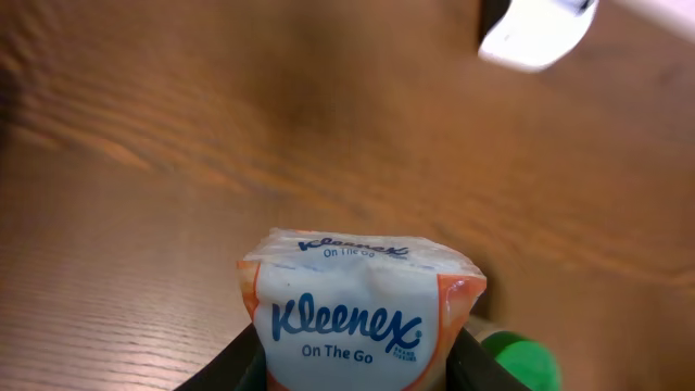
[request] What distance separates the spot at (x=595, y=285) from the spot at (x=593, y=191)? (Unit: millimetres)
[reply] 107 millimetres
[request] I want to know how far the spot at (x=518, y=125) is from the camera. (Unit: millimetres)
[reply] 381 millimetres
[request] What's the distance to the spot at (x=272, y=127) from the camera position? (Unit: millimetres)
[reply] 300 millimetres
